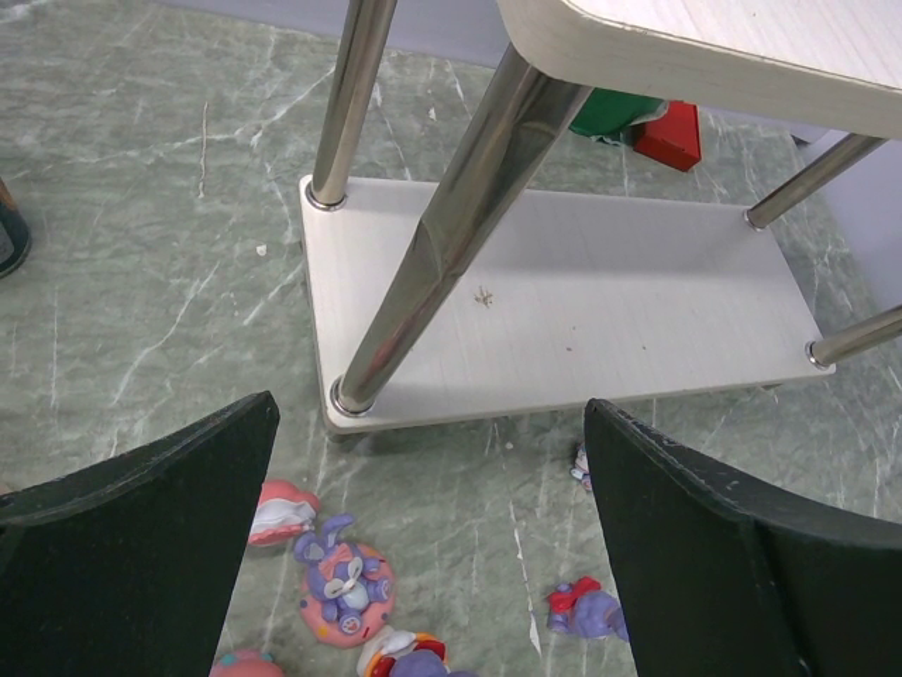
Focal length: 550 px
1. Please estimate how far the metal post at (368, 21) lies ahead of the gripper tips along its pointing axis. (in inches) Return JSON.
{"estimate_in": 8.9}
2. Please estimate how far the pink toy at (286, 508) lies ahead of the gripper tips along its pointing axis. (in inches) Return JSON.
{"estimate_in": 1.9}
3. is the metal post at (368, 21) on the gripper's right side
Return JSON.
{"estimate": false}
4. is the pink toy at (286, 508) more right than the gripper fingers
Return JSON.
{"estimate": false}
